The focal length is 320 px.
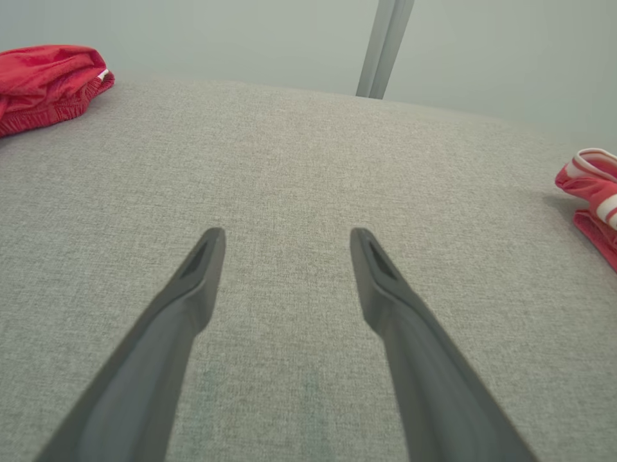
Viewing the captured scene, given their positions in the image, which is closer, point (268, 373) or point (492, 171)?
point (268, 373)

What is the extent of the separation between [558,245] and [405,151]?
0.465ft

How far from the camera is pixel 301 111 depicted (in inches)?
13.61

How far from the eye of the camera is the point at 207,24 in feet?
2.010

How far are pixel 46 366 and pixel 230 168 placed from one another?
171mm

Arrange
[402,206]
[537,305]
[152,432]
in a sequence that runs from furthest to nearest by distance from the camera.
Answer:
[402,206] > [537,305] > [152,432]

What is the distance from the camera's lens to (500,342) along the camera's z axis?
0.603 ft

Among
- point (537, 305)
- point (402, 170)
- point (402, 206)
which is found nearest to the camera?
point (537, 305)

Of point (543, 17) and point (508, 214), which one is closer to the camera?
point (508, 214)

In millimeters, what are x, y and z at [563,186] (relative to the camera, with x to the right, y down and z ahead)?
(208, -37, 268)

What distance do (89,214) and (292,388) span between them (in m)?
0.166

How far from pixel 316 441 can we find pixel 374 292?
0.097 metres

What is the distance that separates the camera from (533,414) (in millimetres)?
164

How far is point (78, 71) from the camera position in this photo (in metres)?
0.254

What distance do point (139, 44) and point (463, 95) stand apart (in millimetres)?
750

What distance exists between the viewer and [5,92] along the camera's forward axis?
0.687 feet

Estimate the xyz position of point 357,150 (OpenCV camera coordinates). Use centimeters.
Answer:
(4.4, -7.5, 29.4)

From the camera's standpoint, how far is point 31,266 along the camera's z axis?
160 mm

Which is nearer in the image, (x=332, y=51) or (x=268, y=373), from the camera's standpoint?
(x=268, y=373)

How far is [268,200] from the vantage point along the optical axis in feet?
0.742

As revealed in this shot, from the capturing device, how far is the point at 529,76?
2.402 feet

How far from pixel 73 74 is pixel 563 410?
0.419 meters

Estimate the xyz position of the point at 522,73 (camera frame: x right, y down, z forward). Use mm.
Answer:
(484, -359, 727)
